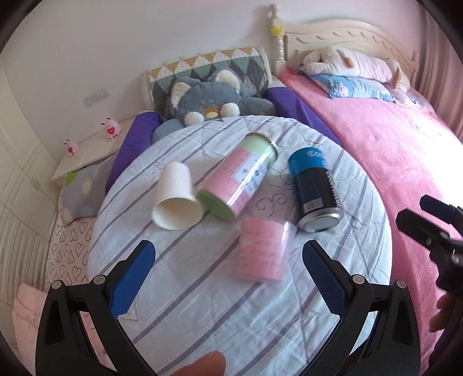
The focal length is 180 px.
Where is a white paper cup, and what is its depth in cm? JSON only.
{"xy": [175, 200], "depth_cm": 24.4}
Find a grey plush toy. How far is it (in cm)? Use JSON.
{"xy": [214, 99], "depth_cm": 79.9}
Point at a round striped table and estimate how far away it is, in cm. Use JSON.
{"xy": [202, 303], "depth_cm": 19.7}
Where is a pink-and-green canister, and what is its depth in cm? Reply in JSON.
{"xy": [238, 183], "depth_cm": 23.3}
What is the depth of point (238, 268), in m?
0.187
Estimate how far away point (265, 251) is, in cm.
18.0
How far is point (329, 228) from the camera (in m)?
0.218
